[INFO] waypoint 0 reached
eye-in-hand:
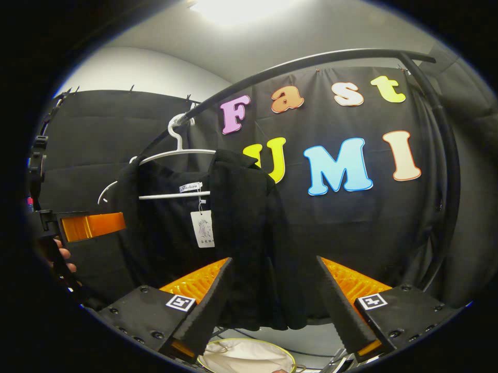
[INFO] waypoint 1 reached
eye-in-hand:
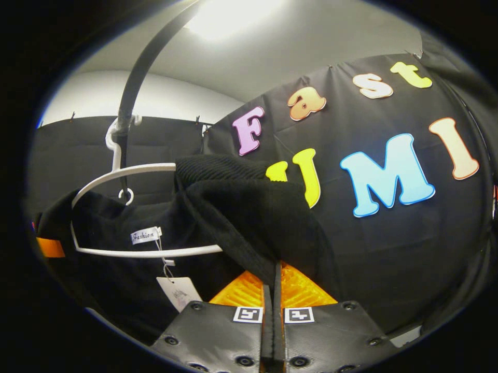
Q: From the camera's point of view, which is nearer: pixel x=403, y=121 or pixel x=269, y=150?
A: pixel x=403, y=121
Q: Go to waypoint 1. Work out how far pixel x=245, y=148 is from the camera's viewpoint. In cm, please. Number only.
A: 105.2
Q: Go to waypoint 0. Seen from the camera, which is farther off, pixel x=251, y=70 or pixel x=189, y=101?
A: pixel x=251, y=70
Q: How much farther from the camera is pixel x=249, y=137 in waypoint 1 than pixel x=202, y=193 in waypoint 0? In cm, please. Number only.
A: 70.6
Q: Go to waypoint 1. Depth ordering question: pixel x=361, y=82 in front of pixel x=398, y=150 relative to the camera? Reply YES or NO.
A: NO
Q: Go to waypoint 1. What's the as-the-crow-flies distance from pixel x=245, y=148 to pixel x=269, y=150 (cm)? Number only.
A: 20.0
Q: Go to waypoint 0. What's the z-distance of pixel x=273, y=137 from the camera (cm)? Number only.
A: 100.0
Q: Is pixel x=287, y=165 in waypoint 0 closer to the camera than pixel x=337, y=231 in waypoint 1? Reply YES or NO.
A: NO
